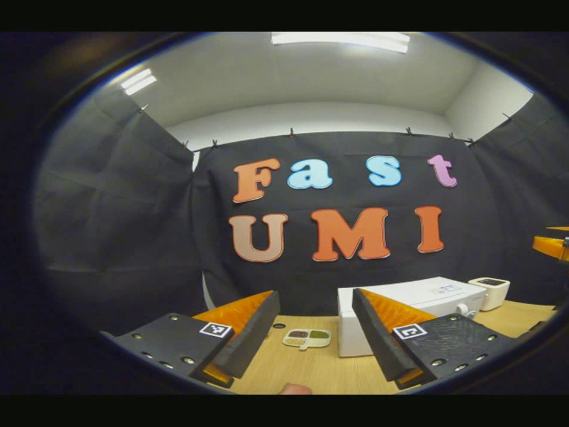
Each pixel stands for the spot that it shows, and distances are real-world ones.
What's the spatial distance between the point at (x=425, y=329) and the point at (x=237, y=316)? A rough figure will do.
10 cm.
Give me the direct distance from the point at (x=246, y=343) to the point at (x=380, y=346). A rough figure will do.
7 cm.
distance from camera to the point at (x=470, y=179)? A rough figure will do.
56 cm.
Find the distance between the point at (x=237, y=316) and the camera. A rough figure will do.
10 cm.
